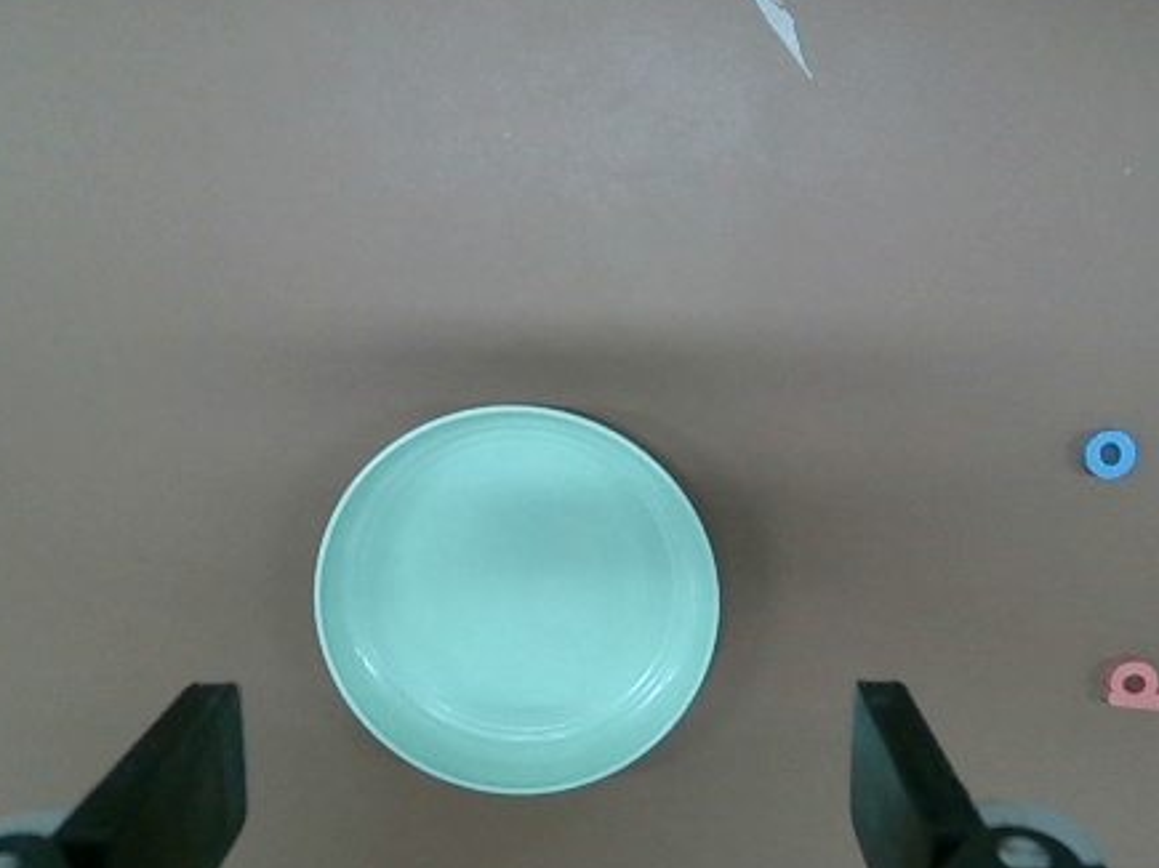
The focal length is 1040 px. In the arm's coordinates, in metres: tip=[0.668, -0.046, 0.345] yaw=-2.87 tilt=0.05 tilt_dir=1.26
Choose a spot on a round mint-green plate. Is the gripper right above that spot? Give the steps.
Round mint-green plate: at (515, 568)
Where the gripper would land: (615, 348)
Gap right in the image ≈ -0.053 m
Gap up in the image ≈ -0.111 m
Image right, in the arm's axes = (cos(yaw), sin(yaw)) = (cos(-2.87), sin(-2.87)) = (-0.963, -0.268)
Image up, in the arm's axes = (-sin(yaw), cos(yaw)) = (0.268, -0.963)
Move = gap right × image right + gap up × image up = -0.053 × (-0.963, -0.268) + (-0.111) × (0.268, -0.963) = (0.021, 0.121) m
Target = tip + move = (0.668, -0.046) + (0.021, 0.121) = (0.689, 0.075) m
Distance to move = √(0.021² + 0.121²) = 0.123 m
Lined up (within 0.02 m)? 0.123 ≥ 0.02, so no
